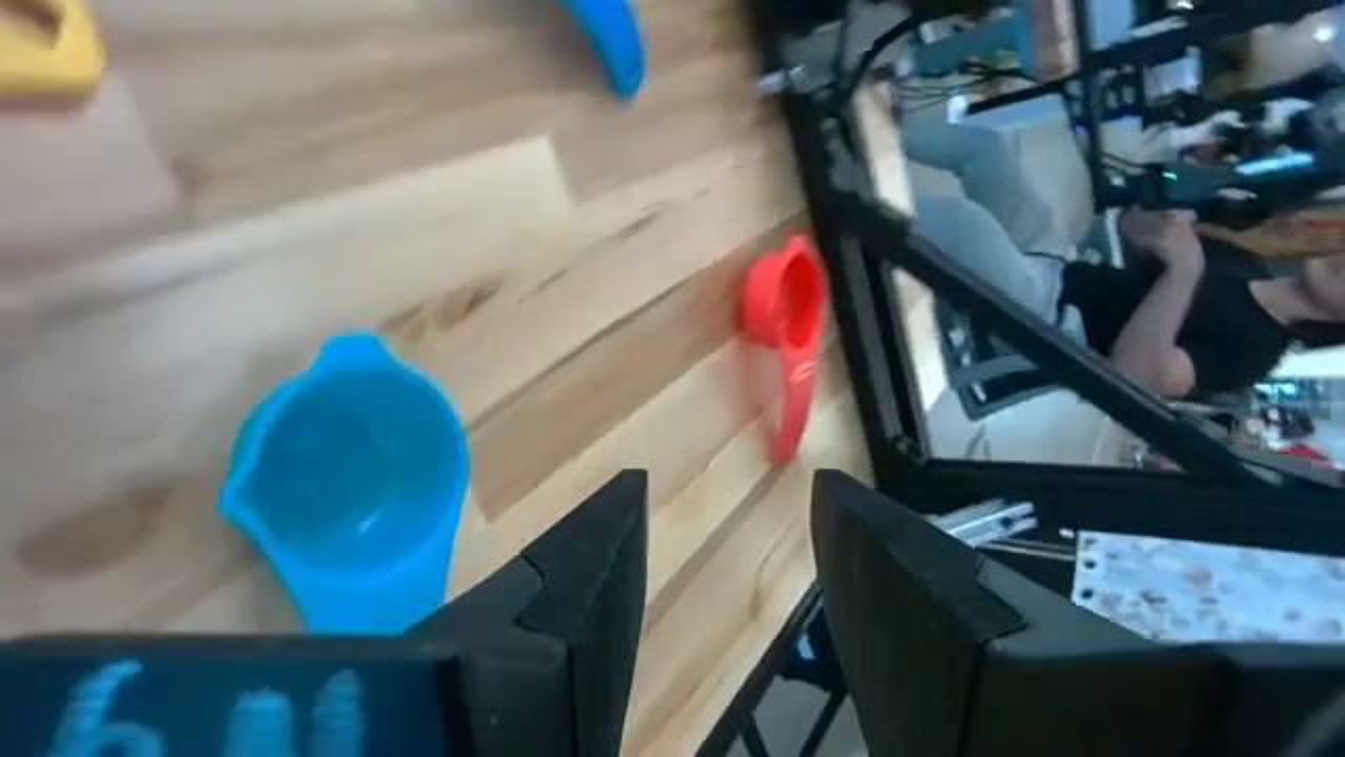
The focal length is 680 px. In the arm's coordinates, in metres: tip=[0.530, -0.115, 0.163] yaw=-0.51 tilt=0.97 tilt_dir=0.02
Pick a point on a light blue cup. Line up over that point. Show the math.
Light blue cup: pixel (352, 495)
Going straight down, the gripper lands at: (315, 473)
Offset right in the picture ≈ 0.013 m
Offset up in the picture ≈ -0.007 m
Picture right, in the arm's axes = (cos(yaw), sin(yaw)) = (cos(-0.51), sin(-0.51)) = (0.873, -0.488)
Picture up, in the arm's axes = (-sin(yaw), cos(yaw)) = (0.488, 0.873)
Move = offset right × picture right + offset up × picture up = 0.013 × (0.873, -0.488) + (-0.007) × (0.488, 0.873) = (0.008, -0.012) m
Target = tip + move = (0.530, -0.115) + (0.008, -0.012) = (0.538, -0.127) m
Distance to move = √(0.008² + (-0.012)²) = 0.014 m
Lined up before moving (within 0.02 m)? 0.014 < 0.02, so yes
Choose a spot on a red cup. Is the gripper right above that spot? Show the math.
Red cup: pixel (782, 322)
Going straight down, the gripper lands at: (315, 473)
Offset right in the picture ≈ 0.256 m
Offset up in the picture ≈ 0.078 m
Picture right, in the arm's axes = (cos(yaw), sin(yaw)) = (cos(-0.51), sin(-0.51)) = (0.873, -0.488)
Picture up, in the arm's axes = (-sin(yaw), cos(yaw)) = (0.488, 0.873)
Move = offset right × picture right + offset up × picture up = 0.256 × (0.873, -0.488) + 0.078 × (0.488, 0.873) = (0.262, -0.057) m
Target = tip + move = (0.530, -0.115) + (0.262, -0.057) = (0.792, -0.172) m
Distance to move = √(0.262² + (-0.057)²) = 0.268 m
Lined up (within 0.02 m)? 0.268 ≥ 0.02, so no
